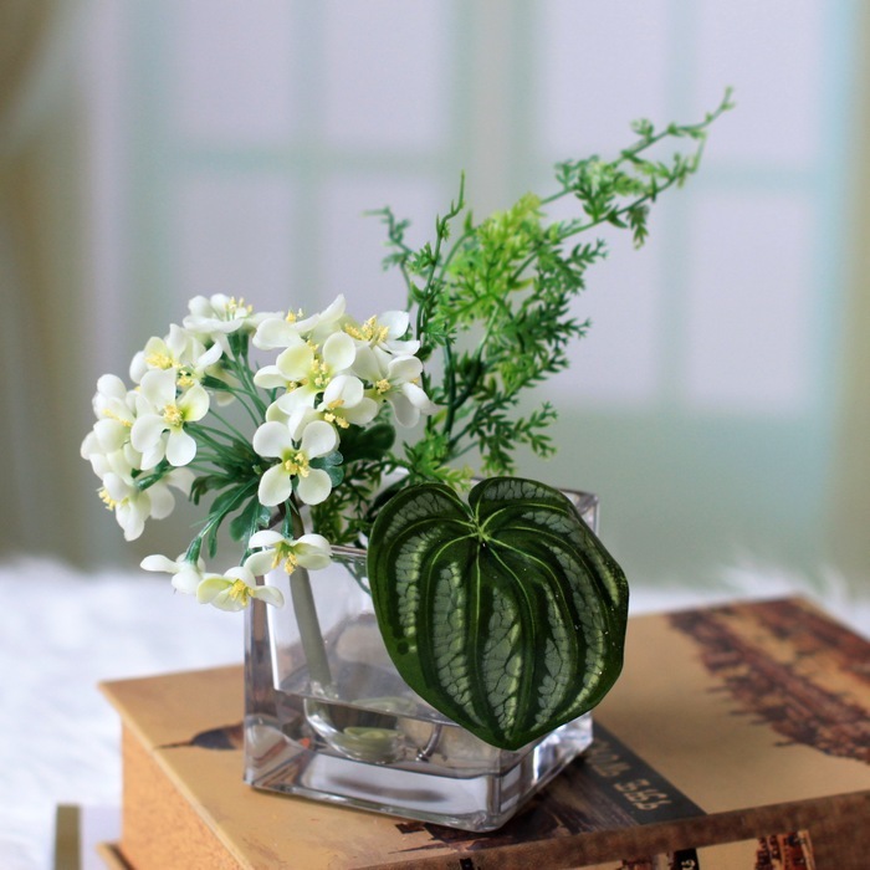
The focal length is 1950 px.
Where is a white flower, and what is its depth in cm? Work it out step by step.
Position in the image: (167, 419)
Edge pixels: (152, 467), (173, 370)
Span in the image = sqrt((173 - 152)^2 + (467 - 370)^2) = 99 px
Physical span: about 2.5 cm
Depth = focal length * physical span / span in the image = 1950 * 2.5 / 99 = 49.2 cm
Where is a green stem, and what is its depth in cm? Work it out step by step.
Position in the image: (308, 619)
Edge pixels: (291, 510), (321, 687)
Span in the image = sqrt((321 - 291)^2 + (687 - 510)^2) = 180 px
Physical span: about 4.7 cm
Depth = focal length * physical span / span in the image = 1950 * 4.7 / 180 = 50.9 cm
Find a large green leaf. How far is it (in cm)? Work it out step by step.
Position in the image: (497, 604)
Edge pixels: (398, 495), (589, 706)
Span in the image = sqrt((589 - 398)^2 + (706 - 495)^2) = 285 px
Physical span: about 6.9 cm
Depth = focal length * physical span / span in the image = 1950 * 6.9 / 285 = 47.2 cm
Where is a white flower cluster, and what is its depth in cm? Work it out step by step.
Position in the image: (287, 434)
Edge pixels: (101, 496), (407, 332)
Span in the image = sqrt((407 - 101)^2 + (496 - 332)^2) = 347 px
Physical span: about 8.6 cm
Depth = focal length * physical span / span in the image = 1950 * 8.6 / 347 = 48.3 cm
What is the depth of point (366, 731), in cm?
51.1
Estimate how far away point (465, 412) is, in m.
0.553
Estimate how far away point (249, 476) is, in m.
0.503
